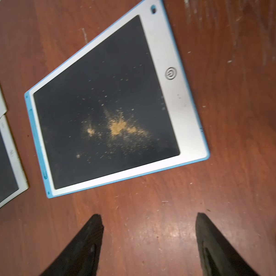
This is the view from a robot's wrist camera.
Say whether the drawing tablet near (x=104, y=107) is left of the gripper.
yes
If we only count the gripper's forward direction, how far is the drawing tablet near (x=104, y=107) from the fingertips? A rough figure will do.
15 centimetres
